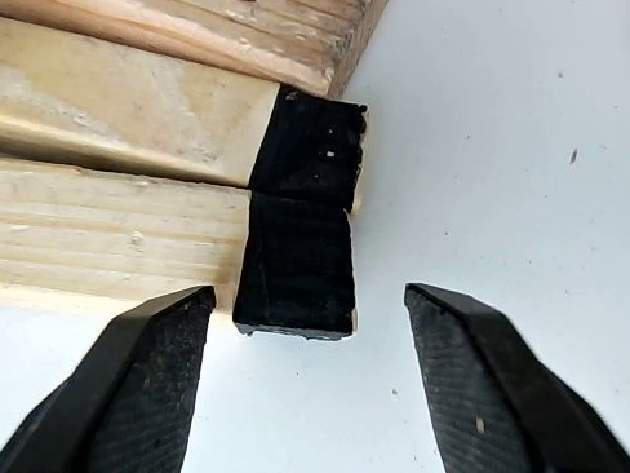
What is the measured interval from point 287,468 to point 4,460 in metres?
0.07

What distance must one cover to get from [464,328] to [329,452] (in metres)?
0.06

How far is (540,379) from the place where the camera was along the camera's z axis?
0.198 ft

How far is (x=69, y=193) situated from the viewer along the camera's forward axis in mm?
104

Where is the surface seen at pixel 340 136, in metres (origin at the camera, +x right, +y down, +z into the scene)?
(0.007, -0.029, 0.117)

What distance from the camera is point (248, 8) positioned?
125 millimetres

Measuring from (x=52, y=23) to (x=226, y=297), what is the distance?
0.359 feet

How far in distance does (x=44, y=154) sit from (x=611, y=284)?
0.19m

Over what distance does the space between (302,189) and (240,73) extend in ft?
0.14

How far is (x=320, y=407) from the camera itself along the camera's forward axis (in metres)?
0.11

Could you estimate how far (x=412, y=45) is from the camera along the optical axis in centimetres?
17.2

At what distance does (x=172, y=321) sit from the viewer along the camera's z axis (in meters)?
0.07

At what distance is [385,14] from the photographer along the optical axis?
17.7 centimetres

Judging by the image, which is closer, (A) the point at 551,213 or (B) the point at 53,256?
(B) the point at 53,256

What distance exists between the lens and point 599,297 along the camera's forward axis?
0.14 metres

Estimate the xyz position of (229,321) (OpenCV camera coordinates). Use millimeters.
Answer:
(-23, 22, 101)

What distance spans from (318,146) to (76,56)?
2.95 inches

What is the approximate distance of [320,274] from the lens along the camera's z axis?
0.10 meters

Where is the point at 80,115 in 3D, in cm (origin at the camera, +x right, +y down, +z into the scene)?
(-6.5, -3.3, 10.9)

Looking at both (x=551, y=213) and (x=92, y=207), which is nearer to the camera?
(x=92, y=207)
